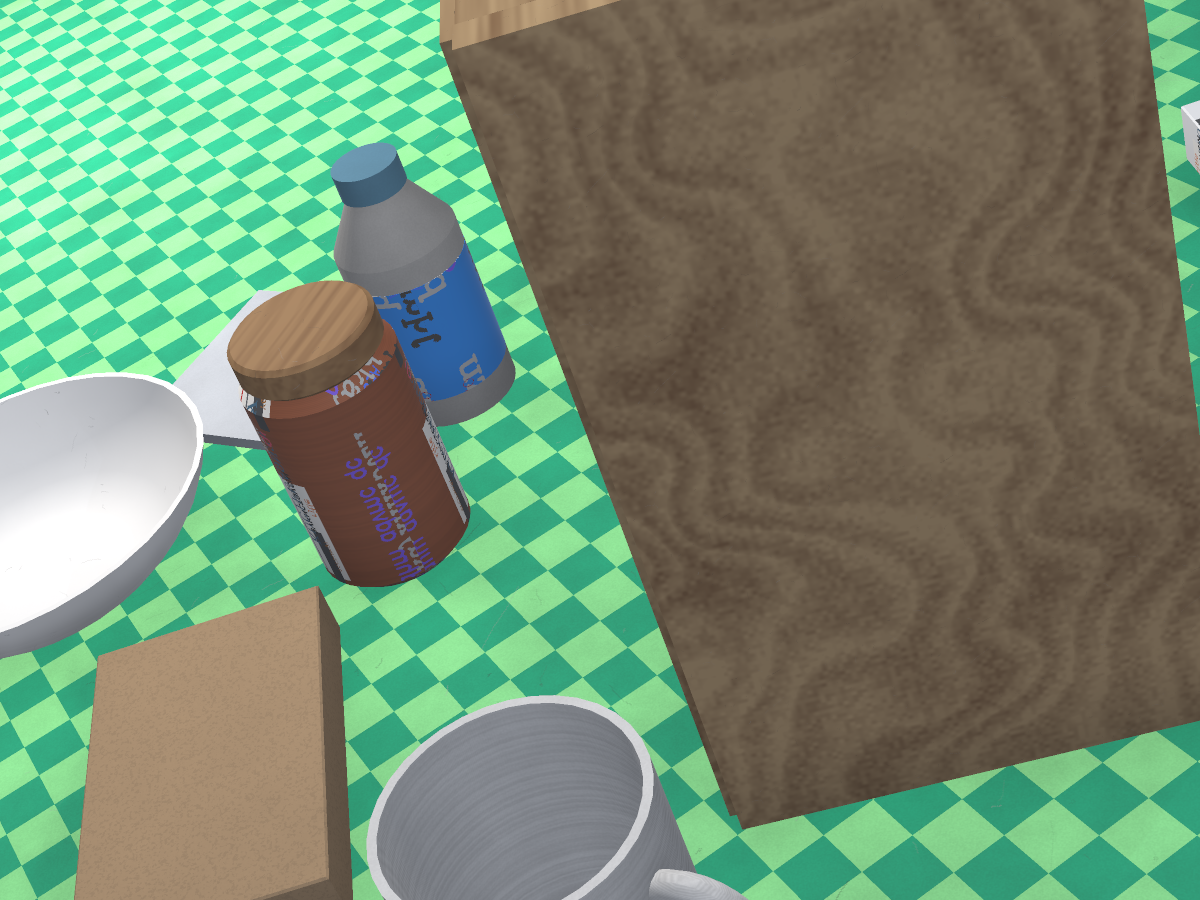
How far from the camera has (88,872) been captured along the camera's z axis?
27.50 inches

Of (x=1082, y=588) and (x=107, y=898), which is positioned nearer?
(x=1082, y=588)

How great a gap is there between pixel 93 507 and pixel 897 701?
441 mm

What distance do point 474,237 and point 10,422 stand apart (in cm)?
24.9

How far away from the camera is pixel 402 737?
0.743 m

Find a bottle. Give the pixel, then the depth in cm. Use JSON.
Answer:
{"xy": [421, 283], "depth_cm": 84.5}

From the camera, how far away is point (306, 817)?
2.258 feet

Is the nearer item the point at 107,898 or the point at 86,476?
the point at 107,898

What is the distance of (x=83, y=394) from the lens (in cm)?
92.5

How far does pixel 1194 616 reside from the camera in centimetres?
61.3

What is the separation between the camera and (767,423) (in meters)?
0.557

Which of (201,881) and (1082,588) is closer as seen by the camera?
(1082,588)

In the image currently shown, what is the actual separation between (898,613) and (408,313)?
322mm

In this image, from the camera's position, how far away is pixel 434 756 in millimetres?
575

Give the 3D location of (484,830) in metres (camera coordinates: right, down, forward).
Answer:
(-0.035, 0.116, 0.599)

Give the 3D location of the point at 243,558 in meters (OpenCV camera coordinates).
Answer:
(-0.156, 0.047, 0.858)

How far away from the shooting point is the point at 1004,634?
613 mm

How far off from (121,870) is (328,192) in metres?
0.497
